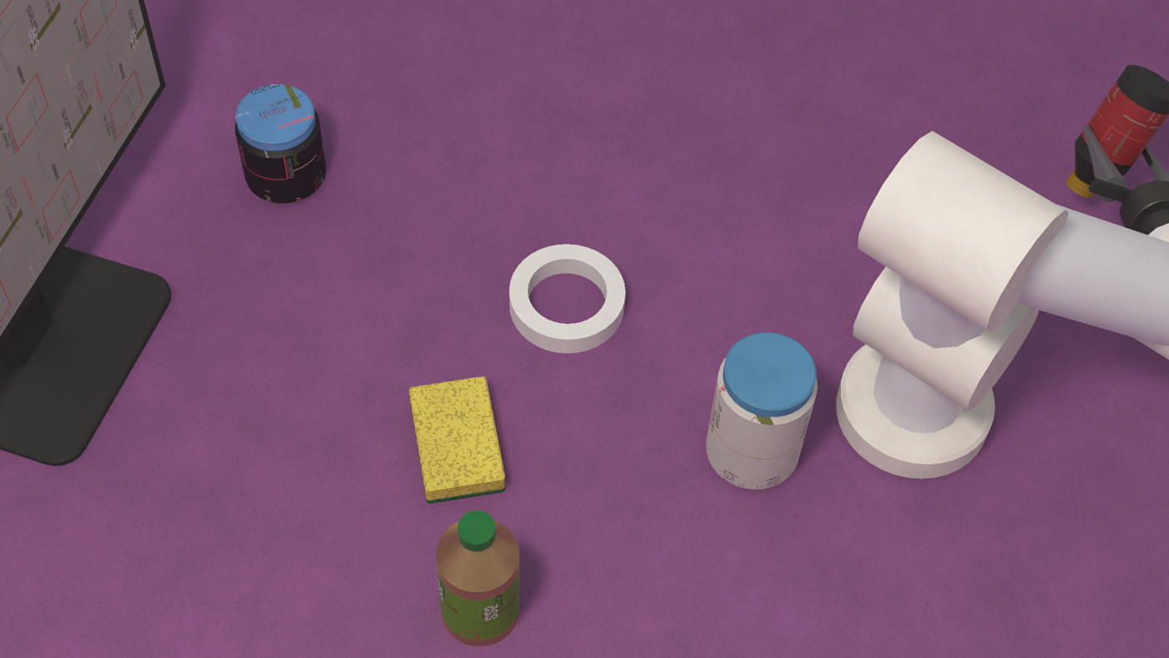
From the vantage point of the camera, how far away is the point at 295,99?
5.489 feet

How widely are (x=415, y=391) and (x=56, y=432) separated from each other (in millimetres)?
326

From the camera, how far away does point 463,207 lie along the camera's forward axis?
68.04 inches

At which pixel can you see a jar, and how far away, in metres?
(761, 410), 1.447 metres

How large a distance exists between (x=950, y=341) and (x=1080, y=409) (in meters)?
0.269

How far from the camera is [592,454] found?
1.575 m

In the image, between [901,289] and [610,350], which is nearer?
[901,289]

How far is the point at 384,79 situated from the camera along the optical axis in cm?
181.9

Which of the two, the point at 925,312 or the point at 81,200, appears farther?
the point at 81,200

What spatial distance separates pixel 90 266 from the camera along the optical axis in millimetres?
1661

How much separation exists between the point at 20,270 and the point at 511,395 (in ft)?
1.486

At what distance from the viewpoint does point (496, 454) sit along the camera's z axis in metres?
1.541

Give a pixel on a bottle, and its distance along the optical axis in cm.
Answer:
[478,579], 137.3 cm

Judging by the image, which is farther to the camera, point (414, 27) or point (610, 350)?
point (414, 27)

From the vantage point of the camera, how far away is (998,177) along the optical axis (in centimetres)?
128.7

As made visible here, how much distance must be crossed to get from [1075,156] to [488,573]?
28.77 inches

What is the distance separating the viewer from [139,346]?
1.613 meters

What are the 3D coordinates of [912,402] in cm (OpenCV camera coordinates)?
(29.0, 6.5, 152.2)

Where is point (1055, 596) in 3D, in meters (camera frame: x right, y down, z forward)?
(0.413, 0.235, 1.510)
